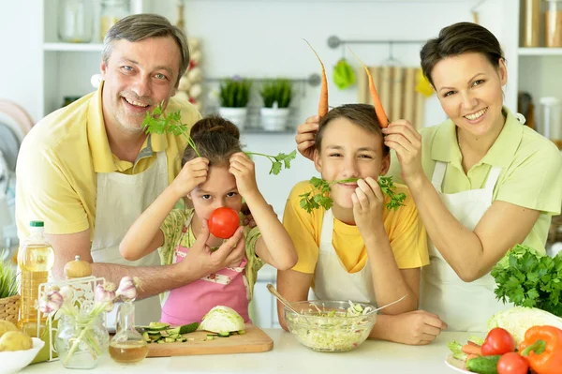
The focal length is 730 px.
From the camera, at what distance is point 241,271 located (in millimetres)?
2375

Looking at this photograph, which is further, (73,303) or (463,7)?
(463,7)

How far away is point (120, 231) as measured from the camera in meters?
2.52

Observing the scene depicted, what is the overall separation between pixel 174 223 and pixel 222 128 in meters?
0.35

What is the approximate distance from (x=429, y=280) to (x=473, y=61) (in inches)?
28.3

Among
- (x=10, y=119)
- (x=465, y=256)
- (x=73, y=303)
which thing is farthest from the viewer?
(x=10, y=119)

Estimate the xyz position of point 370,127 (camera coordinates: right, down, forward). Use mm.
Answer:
(269, -181, 2211)

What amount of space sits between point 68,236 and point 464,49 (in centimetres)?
133

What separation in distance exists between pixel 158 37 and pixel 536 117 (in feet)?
8.06

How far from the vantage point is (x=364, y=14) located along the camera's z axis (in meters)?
4.39

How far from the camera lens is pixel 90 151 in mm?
2391

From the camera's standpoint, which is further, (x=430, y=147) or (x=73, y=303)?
(x=430, y=147)

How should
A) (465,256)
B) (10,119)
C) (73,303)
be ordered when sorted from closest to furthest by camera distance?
(73,303) < (465,256) < (10,119)

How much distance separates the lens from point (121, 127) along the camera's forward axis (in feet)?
7.97

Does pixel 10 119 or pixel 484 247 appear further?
pixel 10 119

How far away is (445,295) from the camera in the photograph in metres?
2.36

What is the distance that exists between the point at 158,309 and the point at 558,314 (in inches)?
63.3

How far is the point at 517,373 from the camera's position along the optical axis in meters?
1.55

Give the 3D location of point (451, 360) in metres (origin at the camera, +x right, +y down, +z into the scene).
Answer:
(0.40, 0.41, 1.72)

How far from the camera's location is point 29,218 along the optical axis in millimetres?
2322

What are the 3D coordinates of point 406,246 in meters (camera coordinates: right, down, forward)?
(0.38, 0.18, 2.23)

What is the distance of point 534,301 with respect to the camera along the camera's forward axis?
1.74 metres

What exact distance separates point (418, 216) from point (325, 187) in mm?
361
